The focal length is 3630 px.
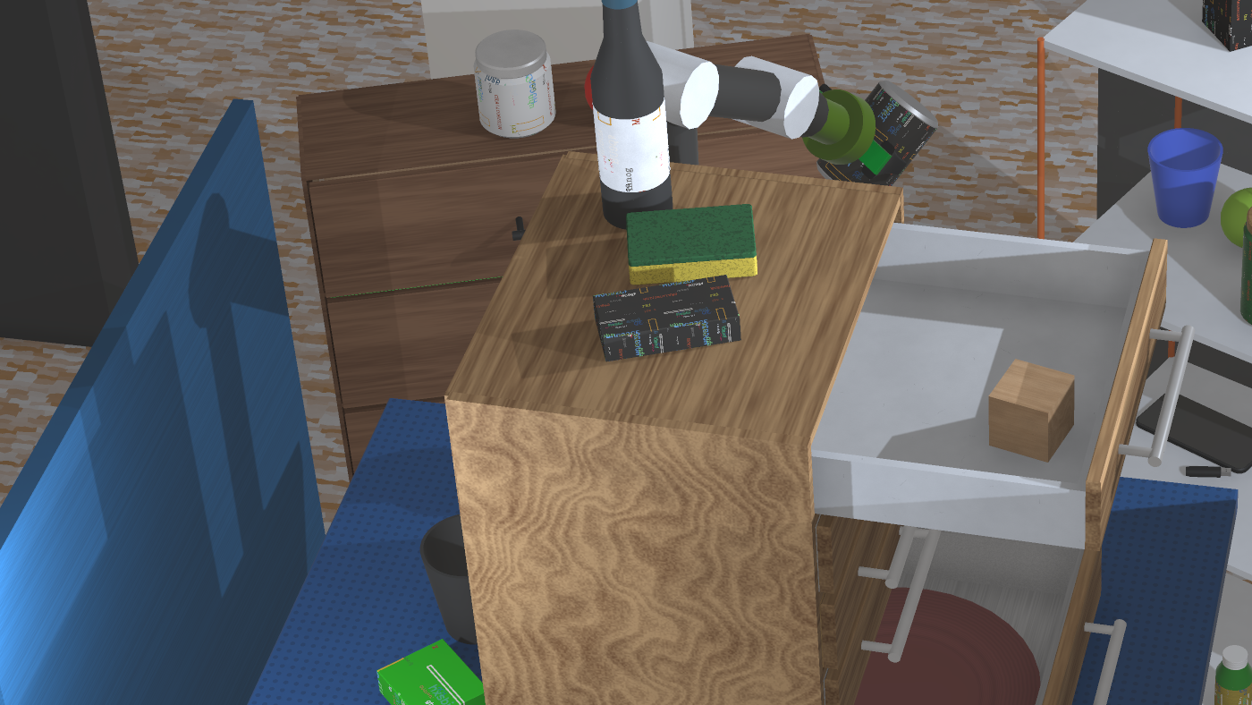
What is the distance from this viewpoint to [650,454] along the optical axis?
113.78 inches

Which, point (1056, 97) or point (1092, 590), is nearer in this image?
point (1092, 590)

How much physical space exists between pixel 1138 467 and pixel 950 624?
1115 millimetres

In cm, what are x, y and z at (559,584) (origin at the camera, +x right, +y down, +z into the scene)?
(-5.5, 19.3, 301.1)

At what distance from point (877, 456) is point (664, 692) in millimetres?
288

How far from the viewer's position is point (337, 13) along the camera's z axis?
19.093 ft

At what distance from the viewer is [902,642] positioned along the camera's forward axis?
3.090 metres

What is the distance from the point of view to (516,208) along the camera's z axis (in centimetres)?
409.5

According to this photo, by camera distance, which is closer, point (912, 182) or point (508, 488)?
point (508, 488)

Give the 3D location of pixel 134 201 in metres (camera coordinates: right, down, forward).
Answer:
(-0.740, -0.227, 5.459)

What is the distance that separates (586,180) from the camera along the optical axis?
313.3cm

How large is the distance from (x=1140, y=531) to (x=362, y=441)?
1.201m

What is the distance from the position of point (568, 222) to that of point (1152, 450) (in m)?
0.548

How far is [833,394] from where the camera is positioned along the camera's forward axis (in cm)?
301.4

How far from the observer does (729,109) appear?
10.838 ft

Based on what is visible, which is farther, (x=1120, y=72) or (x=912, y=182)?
(x=912, y=182)

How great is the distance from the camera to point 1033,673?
3206 mm
